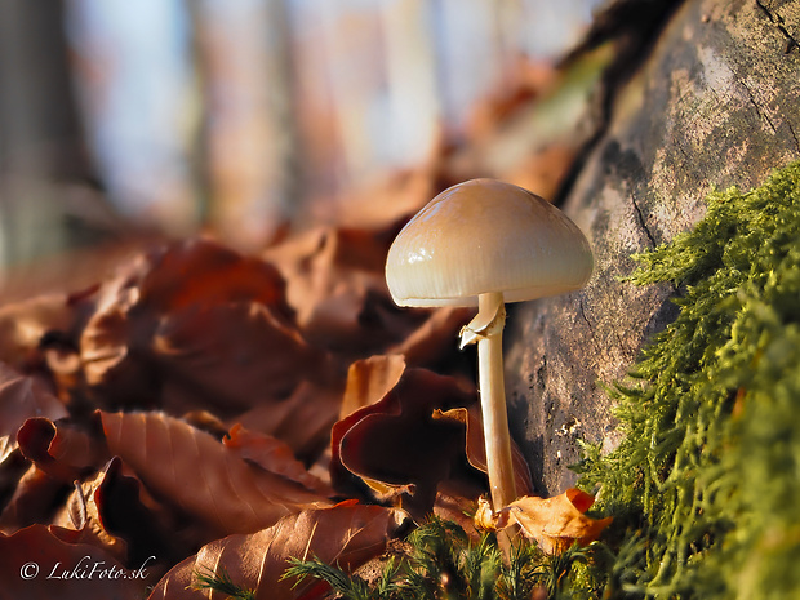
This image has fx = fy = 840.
is the mushroom located at <487, 275> over 0.86 inches wide
Options: Yes | No
Answer: Yes
Order the beech leaf located at <201, 472> and the slender white stem located at <494, 401> by distance to the camera: which is closest?
Options: the slender white stem | the beech leaf
Answer: the slender white stem
Checking: how far is the mushroom located at <487, 275> from my camera right now?
Options: 3 inches | 4 inches | 9 inches | 6 inches
Answer: 6 inches
